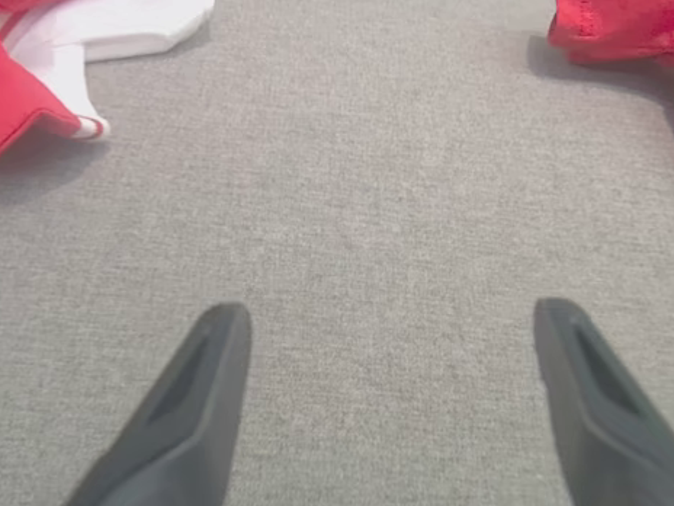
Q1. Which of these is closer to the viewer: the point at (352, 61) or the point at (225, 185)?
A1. point at (225, 185)

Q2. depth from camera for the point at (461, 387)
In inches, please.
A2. 8.2

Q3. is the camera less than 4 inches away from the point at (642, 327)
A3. no

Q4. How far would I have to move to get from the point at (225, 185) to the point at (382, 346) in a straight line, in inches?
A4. 3.3

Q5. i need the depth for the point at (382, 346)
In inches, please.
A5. 8.4

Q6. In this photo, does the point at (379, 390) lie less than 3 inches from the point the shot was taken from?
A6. no

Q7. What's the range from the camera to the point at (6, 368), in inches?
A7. 7.9

